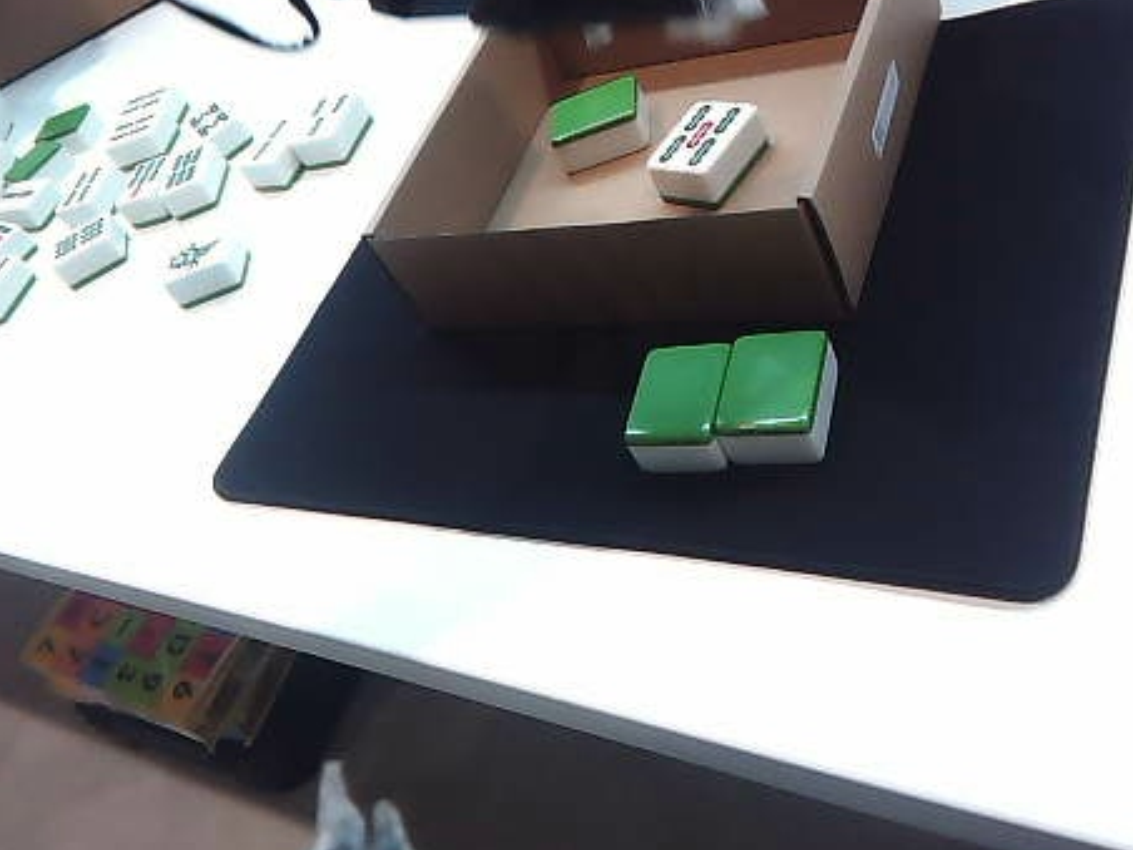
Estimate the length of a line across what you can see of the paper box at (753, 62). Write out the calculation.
Actual size ≈ 20.8 cm
Edges: (469, 62), (926, 62)
Size in the image = 926 − 469 = 457 px
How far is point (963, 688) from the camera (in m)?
0.319
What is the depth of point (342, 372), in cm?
54.4
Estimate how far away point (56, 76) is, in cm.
104.5
